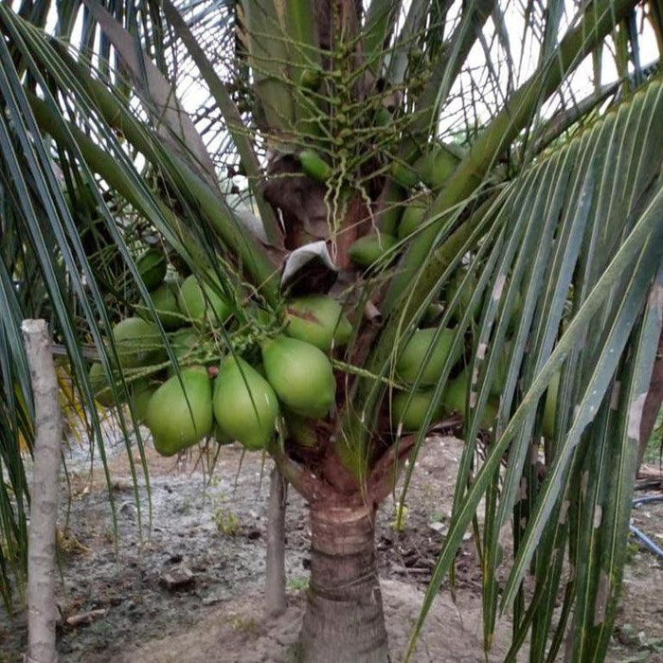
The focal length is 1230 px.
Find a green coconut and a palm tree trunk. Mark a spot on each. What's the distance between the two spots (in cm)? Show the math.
Green coconut: at (181, 411), depth ~ 285.3 cm
Palm tree trunk: at (344, 589), depth ~ 364.3 cm
Offset in the image plane ~ 69.4 cm
Depth offset = 364.3 - 285.3 = 79.0 cm
Straight-line distance = sqrt(offset in the image plane**2 + depth offset**2) = sqrt(69.4**2 + 79.0**2) = 105.2 cm
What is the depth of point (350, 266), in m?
3.386
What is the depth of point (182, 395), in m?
2.865
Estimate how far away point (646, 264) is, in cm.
207.8
